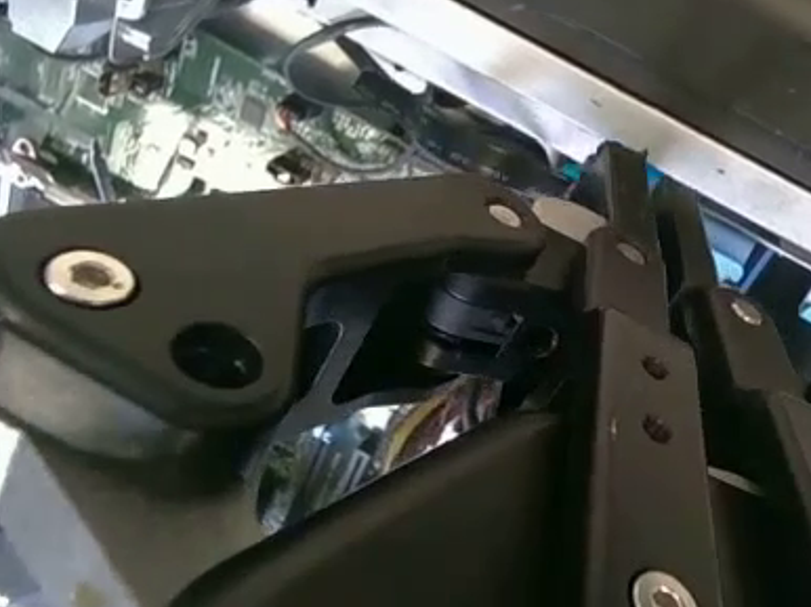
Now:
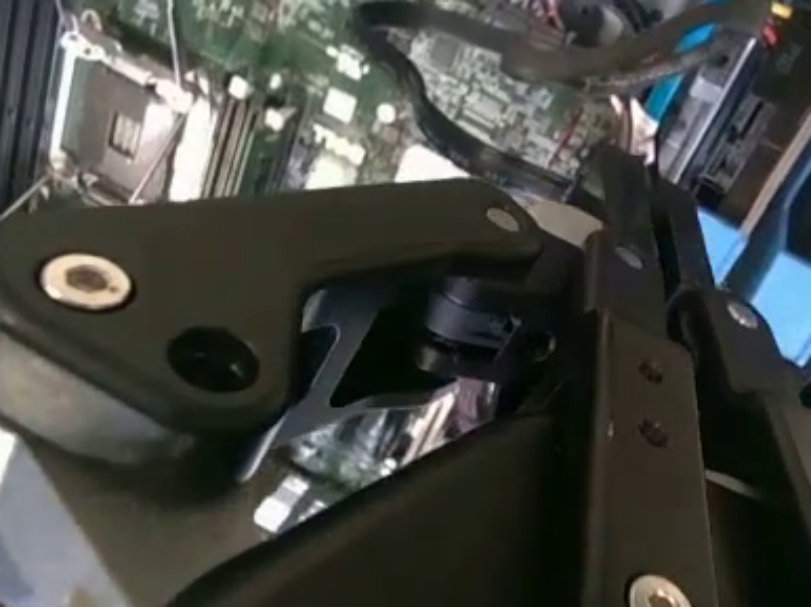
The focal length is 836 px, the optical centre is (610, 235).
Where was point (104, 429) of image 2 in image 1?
on the gripper
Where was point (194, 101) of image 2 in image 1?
hidden
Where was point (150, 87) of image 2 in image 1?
hidden
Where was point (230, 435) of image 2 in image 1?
on the gripper
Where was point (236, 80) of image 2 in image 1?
hidden
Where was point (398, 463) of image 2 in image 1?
hidden
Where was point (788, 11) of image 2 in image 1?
hidden
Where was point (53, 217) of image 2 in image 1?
on the gripper
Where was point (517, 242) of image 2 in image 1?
on the gripper
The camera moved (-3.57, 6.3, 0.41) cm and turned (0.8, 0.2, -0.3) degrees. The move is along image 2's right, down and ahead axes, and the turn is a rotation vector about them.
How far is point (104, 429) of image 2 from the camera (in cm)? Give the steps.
In image 1: it moves with the camera, so can't triangulate
Depth by eye ≈ 6.5 cm
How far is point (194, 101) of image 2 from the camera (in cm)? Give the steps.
In image 1: hidden, so can't triangulate
Depth by eye ≈ 38.1 cm
